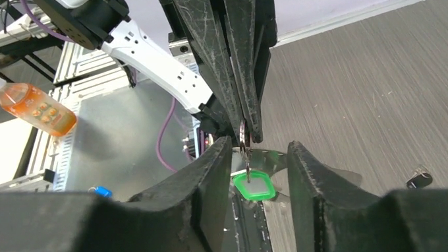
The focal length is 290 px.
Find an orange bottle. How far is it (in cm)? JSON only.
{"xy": [26, 101], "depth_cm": 65.7}
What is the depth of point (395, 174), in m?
0.540
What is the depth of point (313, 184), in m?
0.085
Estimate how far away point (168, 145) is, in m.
0.686
